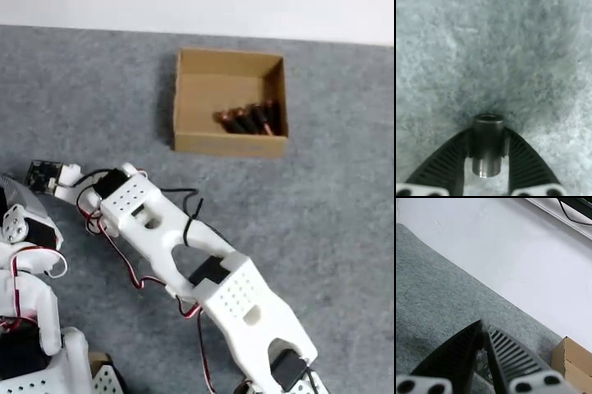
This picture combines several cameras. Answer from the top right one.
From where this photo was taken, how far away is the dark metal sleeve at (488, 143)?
4.6 in, roughly.
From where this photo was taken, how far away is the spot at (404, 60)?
5.0 in, roughly.
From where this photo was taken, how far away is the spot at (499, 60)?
5.3 in, roughly.
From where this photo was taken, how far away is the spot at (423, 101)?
5.4 in, roughly.
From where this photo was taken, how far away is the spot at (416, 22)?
4.8 in, roughly.
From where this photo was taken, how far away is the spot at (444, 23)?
4.9 in, roughly.
